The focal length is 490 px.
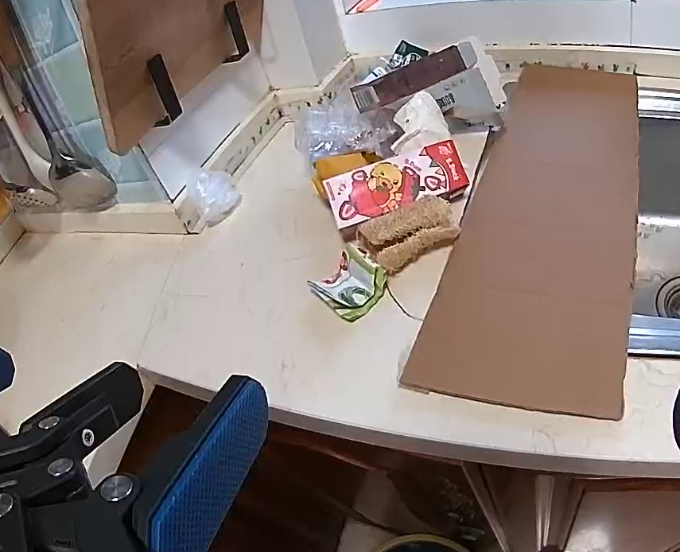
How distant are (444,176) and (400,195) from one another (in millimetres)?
54

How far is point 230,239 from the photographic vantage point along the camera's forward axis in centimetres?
61.2

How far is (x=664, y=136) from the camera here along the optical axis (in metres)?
0.581

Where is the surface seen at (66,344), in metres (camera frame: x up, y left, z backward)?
(-0.094, 0.382, -0.595)

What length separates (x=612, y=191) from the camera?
465mm

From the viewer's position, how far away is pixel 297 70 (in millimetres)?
742

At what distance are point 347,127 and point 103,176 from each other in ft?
1.149

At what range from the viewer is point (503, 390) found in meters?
0.369

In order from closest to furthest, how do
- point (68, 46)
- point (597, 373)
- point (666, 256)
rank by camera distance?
point (597, 373) → point (68, 46) → point (666, 256)

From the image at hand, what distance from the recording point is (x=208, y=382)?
0.475 meters

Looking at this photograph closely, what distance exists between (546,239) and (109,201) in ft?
2.010

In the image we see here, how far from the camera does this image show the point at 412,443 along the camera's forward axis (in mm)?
388

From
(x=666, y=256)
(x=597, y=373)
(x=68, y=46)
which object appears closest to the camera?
(x=597, y=373)

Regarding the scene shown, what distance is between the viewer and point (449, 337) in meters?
0.418

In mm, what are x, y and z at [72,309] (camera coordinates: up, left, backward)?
(-52, 394, -638)

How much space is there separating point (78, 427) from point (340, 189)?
431mm

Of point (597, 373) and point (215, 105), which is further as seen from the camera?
point (215, 105)

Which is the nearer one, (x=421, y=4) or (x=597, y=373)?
(x=597, y=373)

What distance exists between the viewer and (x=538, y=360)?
0.375 metres

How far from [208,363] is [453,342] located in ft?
0.815

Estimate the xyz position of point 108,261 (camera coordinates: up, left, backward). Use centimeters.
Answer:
(1.7, 35.2, -68.1)

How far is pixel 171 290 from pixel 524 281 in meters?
0.410

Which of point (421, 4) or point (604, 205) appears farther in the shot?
point (421, 4)
